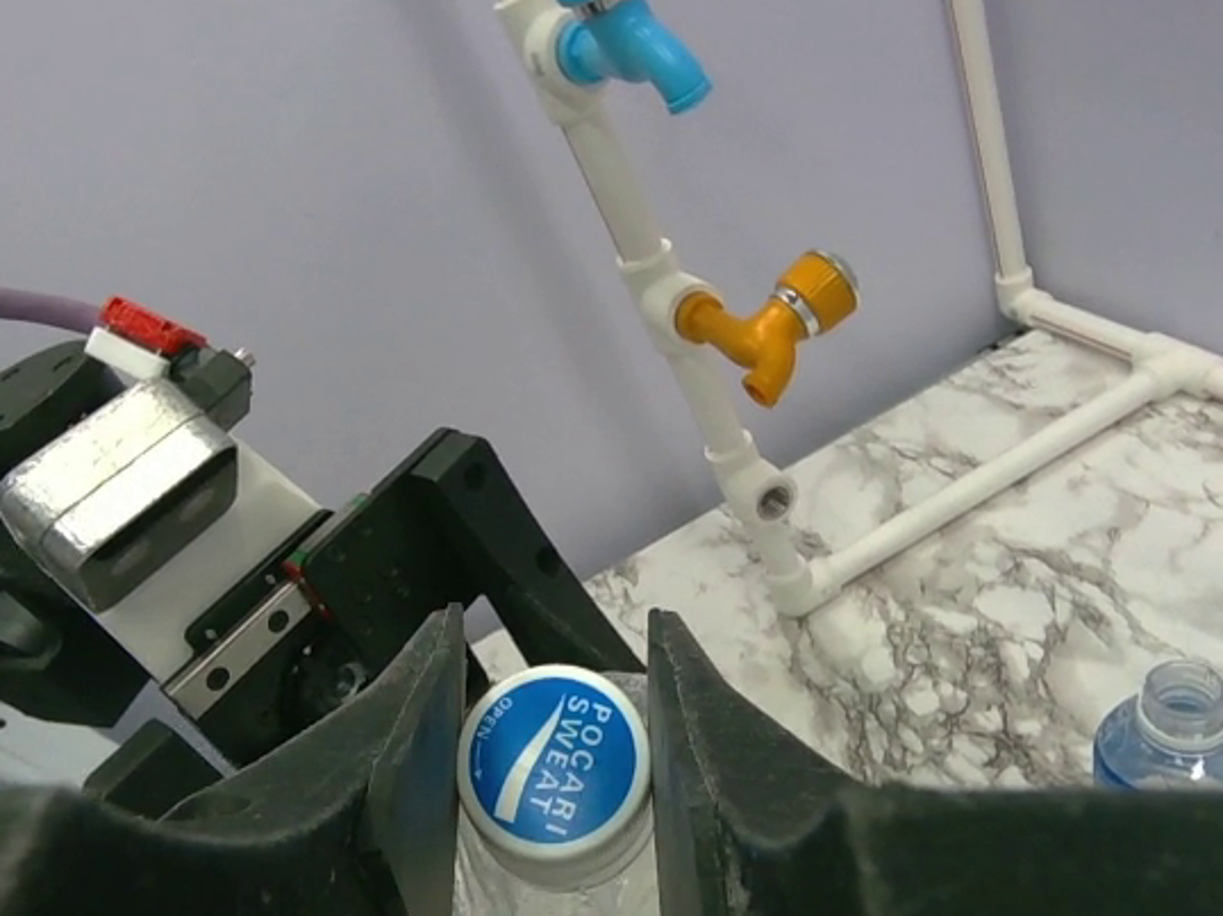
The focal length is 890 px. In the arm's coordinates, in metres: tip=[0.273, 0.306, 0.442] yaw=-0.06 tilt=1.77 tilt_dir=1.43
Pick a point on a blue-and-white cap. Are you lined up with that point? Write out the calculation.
Blue-and-white cap: at (553, 744)
Going straight down, the gripper lands: below the image
Error right in the image ≈ 0.002 m
Error up in the image ≈ -0.029 m (measured parallel to the ground, though from here the point appears above the landing spot)
Image right, in the arm's axes = (cos(yaw), sin(yaw)) = (cos(-0.06), sin(-0.06)) = (0.998, -0.060)
Image up, in the arm's axes = (-sin(yaw), cos(yaw)) = (0.060, 0.998)
Move = error right × image right + error up × image up = 0.002 × (0.998, -0.060) + (-0.029) × (0.060, 0.998) = (0.000, -0.029) m
New position = tip + move = (0.273, 0.306) + (0.000, -0.029) = (0.273, 0.277) m
Distance to move = √(0.000² + (-0.029)²) = 0.029 m
Lined up (within 0.02 m)? 0.029 ≥ 0.02, so no
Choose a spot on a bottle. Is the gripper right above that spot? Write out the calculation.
Bottle: at (1178, 737)
Going straight down, the gripper lands: below the image
Error right in the image ≈ 0.144 m
Error up in the image ≈ 0.102 m
Image right, in the arm's axes = (cos(yaw), sin(yaw)) = (cos(-0.06), sin(-0.06)) = (0.998, -0.060)
Image up, in the arm's axes = (-sin(yaw), cos(yaw)) = (0.060, 0.998)
Move = error right × image right + error up × image up = 0.144 × (0.998, -0.060) + 0.102 × (0.060, 0.998) = (0.150, 0.093) m
New position = tip + move = (0.273, 0.306) + (0.150, 0.093) = (0.423, 0.399) m
Distance to move = √(0.150² + 0.093²) = 0.176 m
Lined up (within 0.02 m)? 0.176 ≥ 0.02, so no
